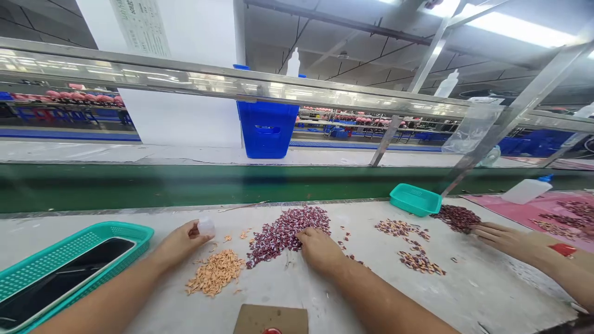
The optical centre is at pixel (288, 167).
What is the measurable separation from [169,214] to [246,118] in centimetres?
67.0

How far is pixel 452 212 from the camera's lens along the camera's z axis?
0.60m

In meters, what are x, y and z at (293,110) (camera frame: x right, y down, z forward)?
(0.025, -0.418, 0.820)

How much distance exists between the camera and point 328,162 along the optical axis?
1033 mm

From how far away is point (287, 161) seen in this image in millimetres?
974

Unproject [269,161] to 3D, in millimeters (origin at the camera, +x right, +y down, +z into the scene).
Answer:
(-129, -47, 954)

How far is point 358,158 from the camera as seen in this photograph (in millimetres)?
1167

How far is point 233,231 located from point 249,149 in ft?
2.15

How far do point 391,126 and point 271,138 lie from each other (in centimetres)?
75.4

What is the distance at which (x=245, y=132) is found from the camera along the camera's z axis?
87.4 cm

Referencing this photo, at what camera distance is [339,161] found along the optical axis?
1.07 m

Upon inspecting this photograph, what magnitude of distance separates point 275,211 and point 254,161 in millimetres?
524

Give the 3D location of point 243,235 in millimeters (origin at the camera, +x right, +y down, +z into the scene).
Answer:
(-126, 248, 405)

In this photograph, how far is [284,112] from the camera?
81.2 cm

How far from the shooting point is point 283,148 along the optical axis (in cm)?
97.5

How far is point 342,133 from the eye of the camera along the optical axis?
5733 millimetres
